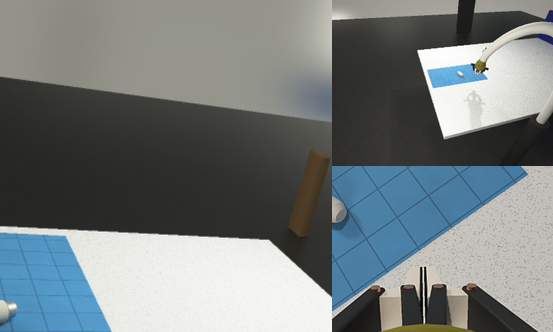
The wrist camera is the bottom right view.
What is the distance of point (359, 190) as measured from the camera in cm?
28.8

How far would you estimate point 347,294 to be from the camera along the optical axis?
10.60 inches

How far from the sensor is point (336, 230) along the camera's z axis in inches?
11.11

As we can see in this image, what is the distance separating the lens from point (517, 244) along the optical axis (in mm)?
267

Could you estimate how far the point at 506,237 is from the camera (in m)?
0.27
